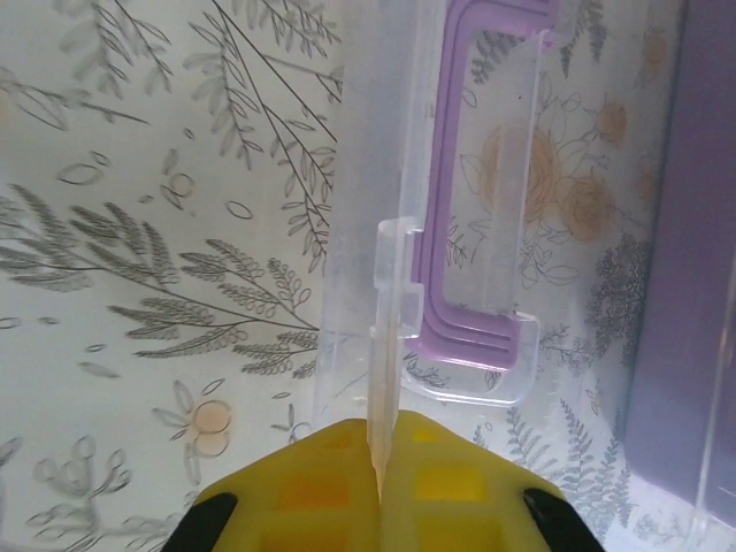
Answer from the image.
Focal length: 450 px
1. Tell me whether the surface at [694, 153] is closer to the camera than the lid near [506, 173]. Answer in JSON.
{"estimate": false}
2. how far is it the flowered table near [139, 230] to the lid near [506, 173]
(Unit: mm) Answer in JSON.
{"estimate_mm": 127}
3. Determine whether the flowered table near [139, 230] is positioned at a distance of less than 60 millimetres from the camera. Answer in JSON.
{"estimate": false}
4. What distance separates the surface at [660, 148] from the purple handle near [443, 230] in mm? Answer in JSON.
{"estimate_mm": 128}
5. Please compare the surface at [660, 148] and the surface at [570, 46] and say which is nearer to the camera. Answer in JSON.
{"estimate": "surface at [570, 46]"}
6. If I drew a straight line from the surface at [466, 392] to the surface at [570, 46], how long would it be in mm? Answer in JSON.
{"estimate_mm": 143}
